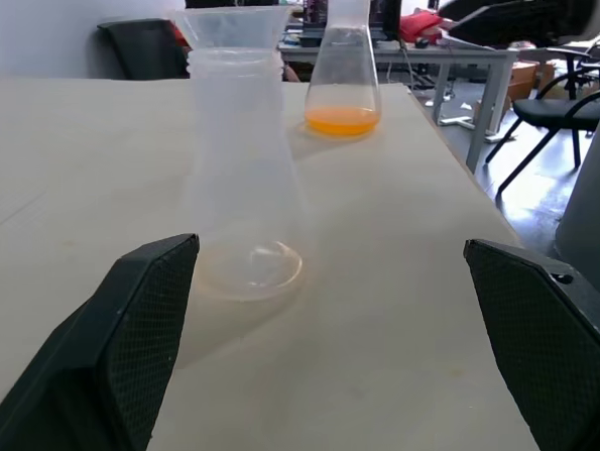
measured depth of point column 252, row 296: 224 mm
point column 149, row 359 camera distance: 70 mm
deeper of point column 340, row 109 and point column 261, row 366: Point column 340, row 109
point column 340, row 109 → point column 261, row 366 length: 339 mm
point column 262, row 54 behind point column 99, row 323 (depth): 105 mm
